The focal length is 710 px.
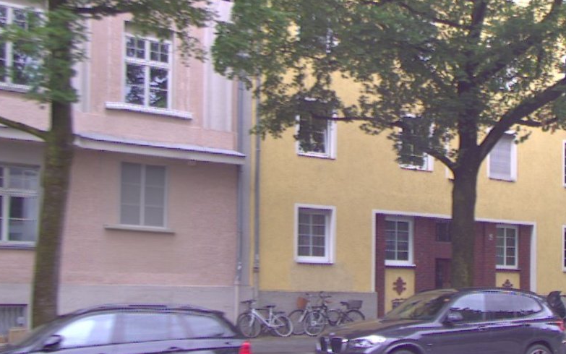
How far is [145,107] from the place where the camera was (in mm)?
19516

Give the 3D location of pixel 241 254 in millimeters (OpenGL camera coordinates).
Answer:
(-1154, -2119, -20290)

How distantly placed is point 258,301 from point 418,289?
575cm

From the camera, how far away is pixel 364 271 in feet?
72.0

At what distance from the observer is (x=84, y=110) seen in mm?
19021

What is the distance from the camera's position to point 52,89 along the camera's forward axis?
429 inches

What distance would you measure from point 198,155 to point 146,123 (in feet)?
5.03

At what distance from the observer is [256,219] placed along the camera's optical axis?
2062 cm

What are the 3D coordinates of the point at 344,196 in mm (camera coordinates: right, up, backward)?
(1903, -581, -21913)

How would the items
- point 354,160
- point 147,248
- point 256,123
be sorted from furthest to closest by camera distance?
point 354,160
point 147,248
point 256,123

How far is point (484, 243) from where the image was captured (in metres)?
24.3

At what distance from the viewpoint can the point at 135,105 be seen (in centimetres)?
1946

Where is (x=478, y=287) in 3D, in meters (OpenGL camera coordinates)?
(6.83, -3.67, -24.08)

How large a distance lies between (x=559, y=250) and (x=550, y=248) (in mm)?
545

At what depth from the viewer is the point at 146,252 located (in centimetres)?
1918

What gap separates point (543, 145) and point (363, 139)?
7.86 metres

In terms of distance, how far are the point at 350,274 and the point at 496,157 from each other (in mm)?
7373

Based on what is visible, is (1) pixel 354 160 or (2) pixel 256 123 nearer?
(2) pixel 256 123

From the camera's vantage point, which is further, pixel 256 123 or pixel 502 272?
pixel 502 272

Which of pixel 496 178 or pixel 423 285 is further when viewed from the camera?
pixel 496 178

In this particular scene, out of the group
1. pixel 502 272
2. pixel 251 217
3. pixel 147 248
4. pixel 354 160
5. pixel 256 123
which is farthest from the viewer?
pixel 502 272

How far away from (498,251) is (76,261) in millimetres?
14391

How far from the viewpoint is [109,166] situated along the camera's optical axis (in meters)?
19.0
